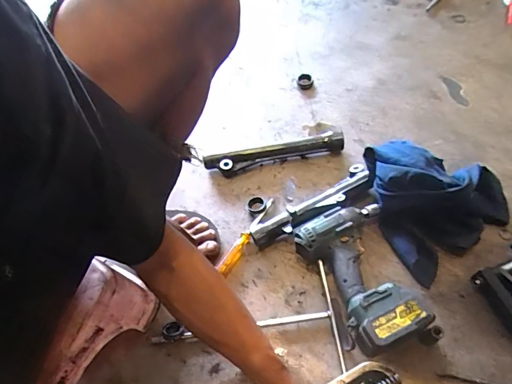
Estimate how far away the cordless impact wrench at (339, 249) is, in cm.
61.4
